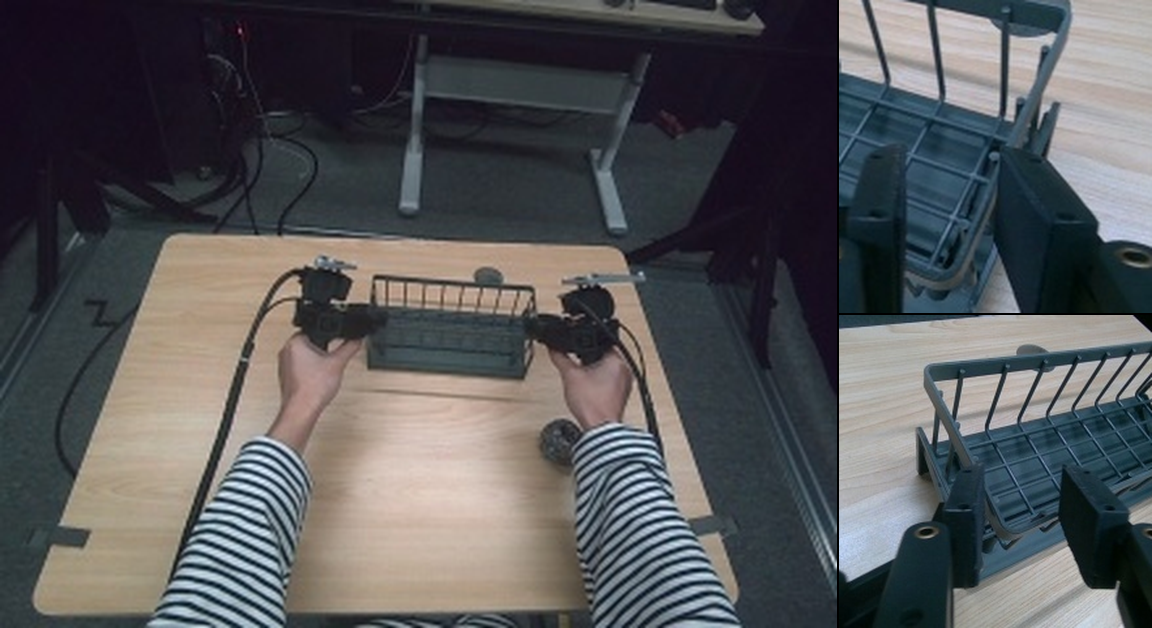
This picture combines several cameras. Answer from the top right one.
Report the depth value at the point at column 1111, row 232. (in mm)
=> 215
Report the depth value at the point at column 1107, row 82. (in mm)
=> 261
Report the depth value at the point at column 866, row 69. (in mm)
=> 269
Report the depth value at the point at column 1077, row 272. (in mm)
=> 79
